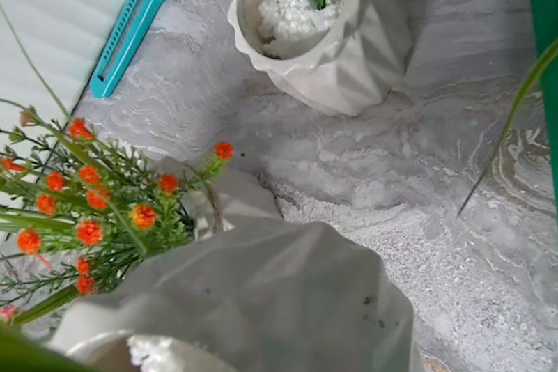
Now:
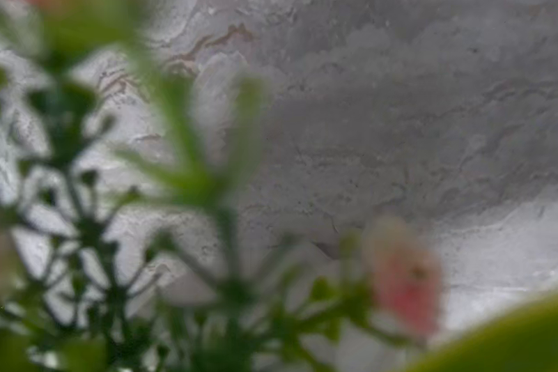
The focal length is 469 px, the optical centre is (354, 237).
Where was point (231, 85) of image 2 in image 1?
out of view
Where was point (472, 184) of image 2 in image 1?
out of view
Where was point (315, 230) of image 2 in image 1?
out of view
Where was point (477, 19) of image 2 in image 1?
out of view
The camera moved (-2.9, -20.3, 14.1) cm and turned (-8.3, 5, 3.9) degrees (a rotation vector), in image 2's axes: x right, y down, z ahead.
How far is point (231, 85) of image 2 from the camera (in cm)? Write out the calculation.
In image 1: out of view, so can't triangulate
Estimated depth ≈ 16.2 cm
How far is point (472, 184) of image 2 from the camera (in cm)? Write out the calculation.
In image 1: out of view, so can't triangulate
Estimated depth ≈ 13.8 cm
